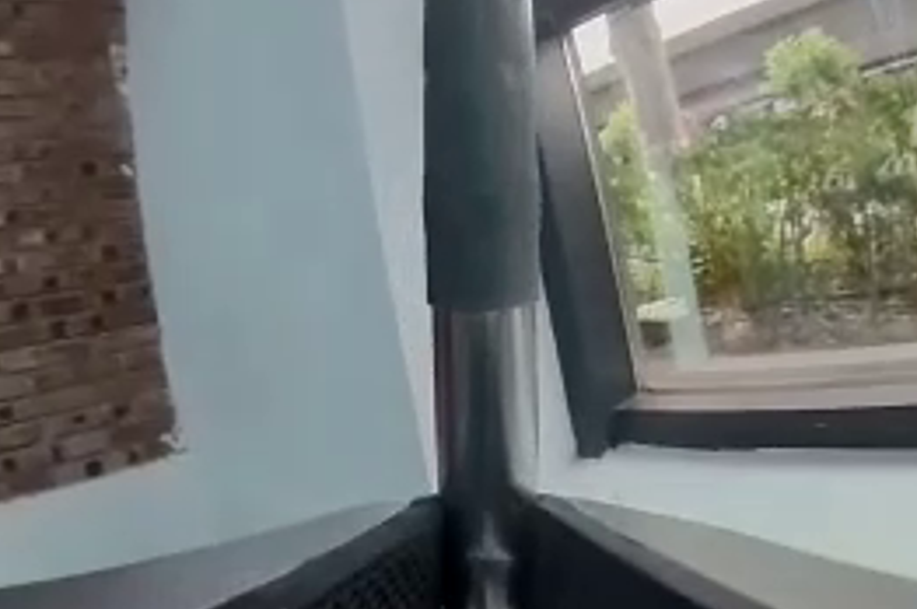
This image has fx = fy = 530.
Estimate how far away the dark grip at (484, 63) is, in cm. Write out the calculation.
Physical size: about 2.2 cm
Endpoints: (425, 63), (533, 63)
Apparent size = 533 - 425 = 108 px
Depth = focal length * physical size / apparent size = 530 * 2.2 / 108 = 10.8 cm
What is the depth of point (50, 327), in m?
1.085
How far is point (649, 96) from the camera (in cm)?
67.4
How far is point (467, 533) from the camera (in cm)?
10.4
